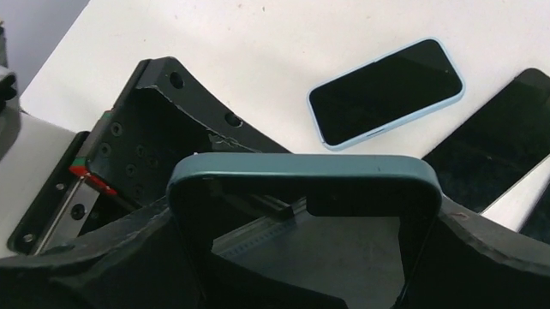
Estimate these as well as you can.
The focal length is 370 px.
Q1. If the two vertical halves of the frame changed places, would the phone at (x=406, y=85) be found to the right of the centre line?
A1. No

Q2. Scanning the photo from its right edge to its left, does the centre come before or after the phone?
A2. After

